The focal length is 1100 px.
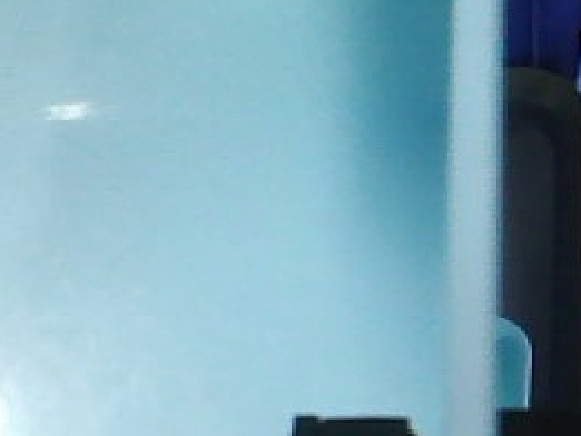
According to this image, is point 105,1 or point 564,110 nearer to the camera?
point 105,1

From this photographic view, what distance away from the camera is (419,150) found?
0.227m

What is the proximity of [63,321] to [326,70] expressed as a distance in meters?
0.072

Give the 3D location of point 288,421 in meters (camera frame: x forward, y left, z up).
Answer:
(0.213, 0.000, -0.039)

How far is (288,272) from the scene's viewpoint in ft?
0.712

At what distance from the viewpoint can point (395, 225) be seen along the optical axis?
22.0 centimetres

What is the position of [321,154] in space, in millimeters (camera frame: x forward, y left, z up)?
(224, -6, 13)

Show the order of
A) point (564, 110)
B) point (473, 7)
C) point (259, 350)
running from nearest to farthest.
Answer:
point (473, 7), point (259, 350), point (564, 110)

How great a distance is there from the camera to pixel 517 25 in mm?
534

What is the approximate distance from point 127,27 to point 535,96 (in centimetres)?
35.1

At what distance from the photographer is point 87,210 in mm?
222

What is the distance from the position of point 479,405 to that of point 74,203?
0.460 feet

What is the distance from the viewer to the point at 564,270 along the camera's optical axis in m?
0.486

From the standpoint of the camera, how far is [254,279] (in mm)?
217

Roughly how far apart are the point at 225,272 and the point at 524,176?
0.966 feet

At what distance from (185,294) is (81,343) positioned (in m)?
0.021

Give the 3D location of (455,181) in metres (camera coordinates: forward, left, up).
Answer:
(0.114, -0.017, 0.004)

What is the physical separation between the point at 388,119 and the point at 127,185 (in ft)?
0.177

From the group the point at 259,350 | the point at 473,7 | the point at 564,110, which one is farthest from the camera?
the point at 564,110

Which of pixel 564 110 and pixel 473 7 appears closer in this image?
pixel 473 7

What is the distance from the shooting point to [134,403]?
21.3 cm

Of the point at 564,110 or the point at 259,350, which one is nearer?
the point at 259,350

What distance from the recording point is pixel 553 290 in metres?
0.475
